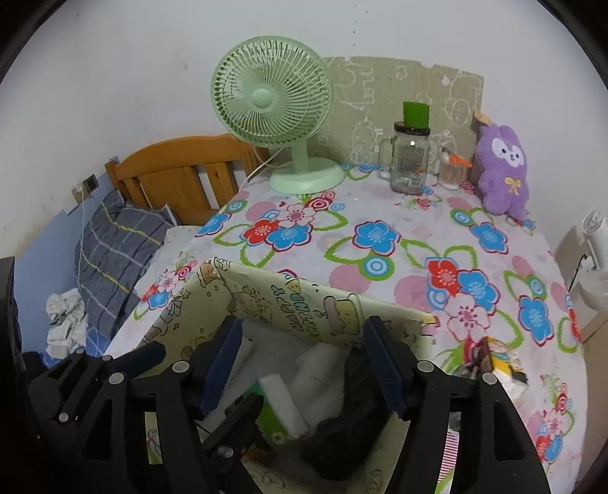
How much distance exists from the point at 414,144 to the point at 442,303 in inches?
11.41

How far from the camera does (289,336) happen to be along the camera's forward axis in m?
0.232

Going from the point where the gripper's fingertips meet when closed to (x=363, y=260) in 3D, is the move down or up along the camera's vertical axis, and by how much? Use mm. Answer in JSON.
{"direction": "up", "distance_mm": 36}

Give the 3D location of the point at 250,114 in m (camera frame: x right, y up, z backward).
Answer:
(-0.085, 0.242, -0.327)

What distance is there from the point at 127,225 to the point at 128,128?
1.408ft

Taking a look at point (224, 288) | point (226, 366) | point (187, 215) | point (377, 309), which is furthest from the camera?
point (187, 215)

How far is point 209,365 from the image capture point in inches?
2.97

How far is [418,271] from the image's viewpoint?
286mm

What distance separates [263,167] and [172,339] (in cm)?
54.3

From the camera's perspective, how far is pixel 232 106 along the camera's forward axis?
0.328 m

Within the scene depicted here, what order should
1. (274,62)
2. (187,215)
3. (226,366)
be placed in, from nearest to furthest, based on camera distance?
(226,366)
(274,62)
(187,215)

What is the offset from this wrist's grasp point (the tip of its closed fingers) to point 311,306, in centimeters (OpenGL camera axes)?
(0.6, 0.1, -5.0)

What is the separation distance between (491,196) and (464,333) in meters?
0.321

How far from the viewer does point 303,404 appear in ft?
0.523

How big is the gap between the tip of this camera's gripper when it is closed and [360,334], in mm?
66

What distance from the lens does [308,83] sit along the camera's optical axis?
28.1 centimetres

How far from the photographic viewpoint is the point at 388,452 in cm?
8.7

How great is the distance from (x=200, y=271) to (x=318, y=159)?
1.490 feet

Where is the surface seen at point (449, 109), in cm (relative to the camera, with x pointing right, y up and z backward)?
(33.6, 34.3, -37.0)

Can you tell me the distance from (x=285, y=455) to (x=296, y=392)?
55 mm

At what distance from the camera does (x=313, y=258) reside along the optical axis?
0.330 meters

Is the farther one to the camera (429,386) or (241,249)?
(241,249)

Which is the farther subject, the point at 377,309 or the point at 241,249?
the point at 241,249

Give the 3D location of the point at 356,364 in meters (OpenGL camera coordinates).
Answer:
(0.045, -0.085, -0.175)

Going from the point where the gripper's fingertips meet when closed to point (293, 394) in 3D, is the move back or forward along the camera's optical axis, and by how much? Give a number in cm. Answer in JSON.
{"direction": "forward", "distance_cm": 3.8}

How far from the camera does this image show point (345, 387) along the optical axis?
0.163 metres
